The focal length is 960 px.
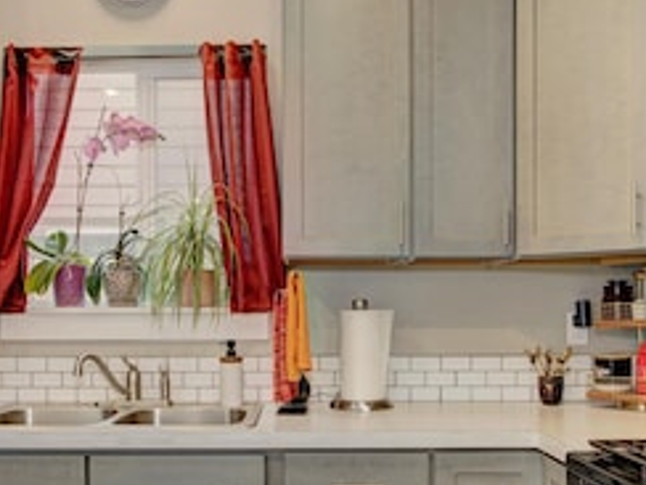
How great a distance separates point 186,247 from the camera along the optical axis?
303 cm

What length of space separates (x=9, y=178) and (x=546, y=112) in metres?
1.65

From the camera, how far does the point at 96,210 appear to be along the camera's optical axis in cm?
315

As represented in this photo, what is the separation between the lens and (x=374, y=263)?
3.04 metres

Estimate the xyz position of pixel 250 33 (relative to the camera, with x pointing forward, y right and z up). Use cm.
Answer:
(316, -24, 67)

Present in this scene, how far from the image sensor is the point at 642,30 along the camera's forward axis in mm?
2594

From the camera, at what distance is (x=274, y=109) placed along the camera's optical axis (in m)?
3.11

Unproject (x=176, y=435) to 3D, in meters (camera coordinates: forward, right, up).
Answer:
(2.41, -0.38, -0.49)

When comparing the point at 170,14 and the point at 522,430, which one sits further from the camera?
the point at 170,14

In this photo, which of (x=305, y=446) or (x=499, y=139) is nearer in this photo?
(x=305, y=446)

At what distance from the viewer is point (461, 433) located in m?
2.44

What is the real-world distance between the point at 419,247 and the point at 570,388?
73 cm

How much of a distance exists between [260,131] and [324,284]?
529mm

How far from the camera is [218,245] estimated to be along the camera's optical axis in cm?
306

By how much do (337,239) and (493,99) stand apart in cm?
61

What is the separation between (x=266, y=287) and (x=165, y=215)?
1.38 ft

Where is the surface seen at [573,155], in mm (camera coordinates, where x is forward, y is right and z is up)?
(2698, 684, 235)

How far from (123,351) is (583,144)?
5.04ft

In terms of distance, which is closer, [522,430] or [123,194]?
[522,430]

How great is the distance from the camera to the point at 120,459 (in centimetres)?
242

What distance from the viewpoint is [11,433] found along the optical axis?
2.39 meters
